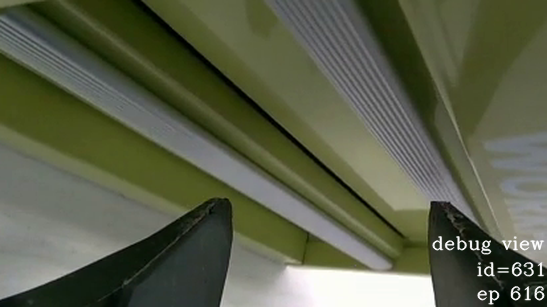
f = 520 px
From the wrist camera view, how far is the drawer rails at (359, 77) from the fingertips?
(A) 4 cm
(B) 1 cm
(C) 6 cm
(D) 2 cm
(C)
